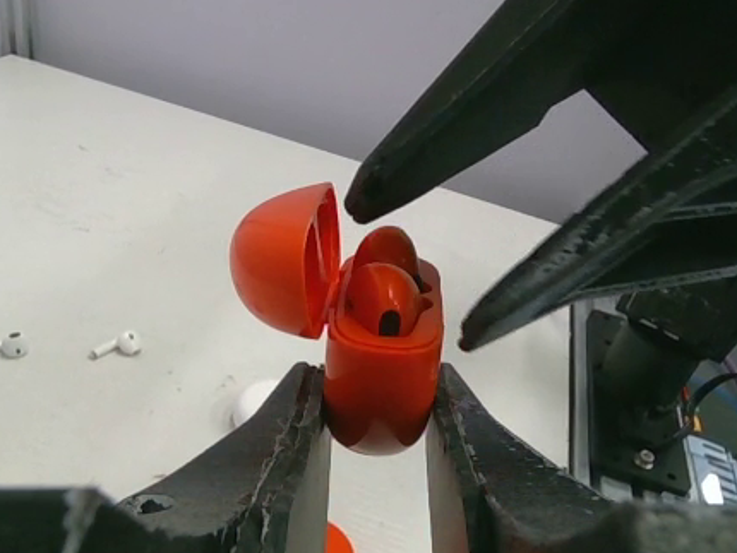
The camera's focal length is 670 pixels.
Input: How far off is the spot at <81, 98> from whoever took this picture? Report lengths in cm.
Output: Approx. 76.5 centimetres
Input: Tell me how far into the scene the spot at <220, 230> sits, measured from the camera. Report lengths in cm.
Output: Approx. 60.0 centimetres
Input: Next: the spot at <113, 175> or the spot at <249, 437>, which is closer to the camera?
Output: The spot at <249, 437>
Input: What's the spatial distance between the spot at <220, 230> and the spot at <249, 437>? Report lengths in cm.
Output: Approx. 51.8 centimetres
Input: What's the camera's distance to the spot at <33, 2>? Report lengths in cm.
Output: Approx. 83.6 centimetres
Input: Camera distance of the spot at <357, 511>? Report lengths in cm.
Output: Approx. 38.3 centimetres
